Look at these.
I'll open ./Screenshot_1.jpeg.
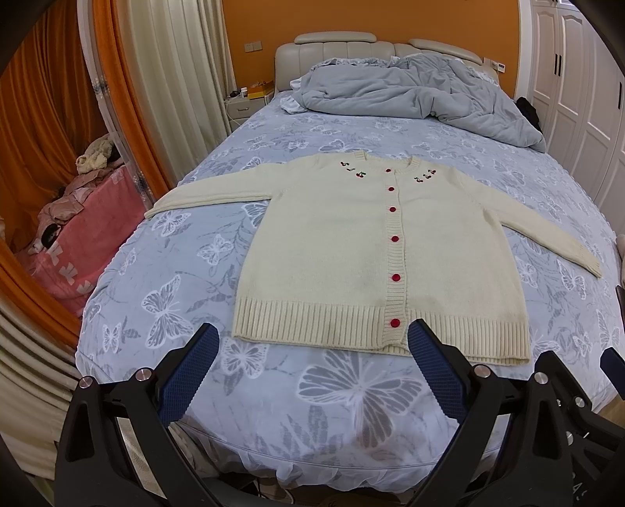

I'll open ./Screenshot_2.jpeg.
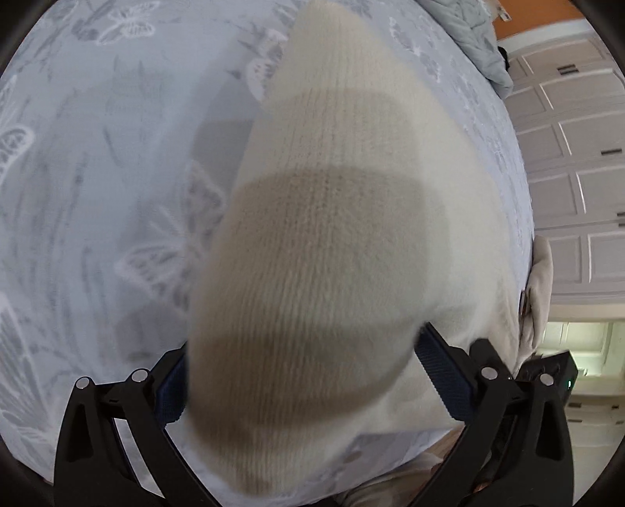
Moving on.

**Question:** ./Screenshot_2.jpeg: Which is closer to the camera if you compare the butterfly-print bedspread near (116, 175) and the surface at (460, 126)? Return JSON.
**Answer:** {"answer": "butterfly-print bedspread near (116, 175)"}

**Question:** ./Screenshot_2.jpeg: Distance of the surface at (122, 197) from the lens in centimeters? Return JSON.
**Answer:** {"answer_cm": 8.7}

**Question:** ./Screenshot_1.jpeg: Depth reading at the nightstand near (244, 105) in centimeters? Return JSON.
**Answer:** {"answer_cm": 158.5}

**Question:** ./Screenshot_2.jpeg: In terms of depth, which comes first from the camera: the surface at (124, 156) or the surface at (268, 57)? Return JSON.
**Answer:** {"answer": "surface at (124, 156)"}

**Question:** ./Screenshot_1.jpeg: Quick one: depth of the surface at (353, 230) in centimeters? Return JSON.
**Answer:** {"answer_cm": 42.5}

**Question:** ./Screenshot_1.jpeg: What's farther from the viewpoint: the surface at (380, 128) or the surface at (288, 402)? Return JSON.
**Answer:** {"answer": "surface at (380, 128)"}

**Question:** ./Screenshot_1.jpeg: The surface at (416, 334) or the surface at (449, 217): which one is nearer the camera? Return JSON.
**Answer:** {"answer": "surface at (416, 334)"}

